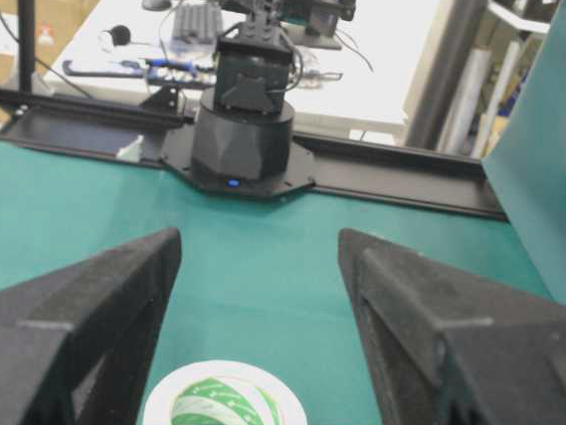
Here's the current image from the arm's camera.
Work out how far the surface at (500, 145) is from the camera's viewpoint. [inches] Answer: 37.4 inches
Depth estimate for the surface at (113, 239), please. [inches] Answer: 27.0 inches
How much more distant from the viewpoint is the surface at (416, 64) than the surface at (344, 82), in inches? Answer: 51.1 inches
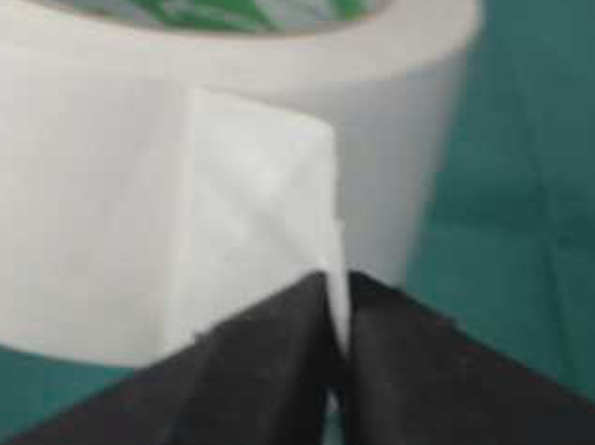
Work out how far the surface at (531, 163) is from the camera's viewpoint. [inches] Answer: 20.7 inches
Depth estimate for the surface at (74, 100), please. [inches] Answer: 5.0 inches
